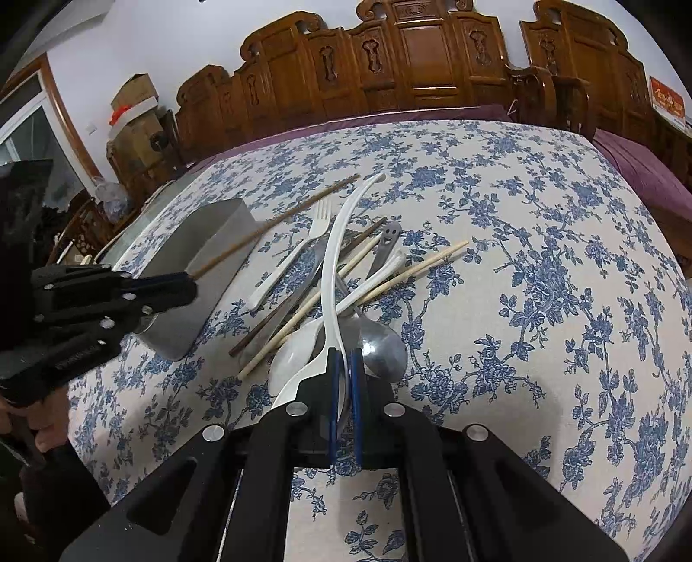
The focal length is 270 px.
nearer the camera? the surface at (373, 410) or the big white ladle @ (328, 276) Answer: the surface at (373, 410)
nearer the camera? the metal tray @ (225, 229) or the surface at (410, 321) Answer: the surface at (410, 321)
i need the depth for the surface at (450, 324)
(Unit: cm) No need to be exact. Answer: 18 cm
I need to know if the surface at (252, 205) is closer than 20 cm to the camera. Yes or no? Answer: no
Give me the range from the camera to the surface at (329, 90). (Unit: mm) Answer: 1010 mm
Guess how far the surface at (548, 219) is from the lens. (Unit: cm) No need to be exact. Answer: 21 cm
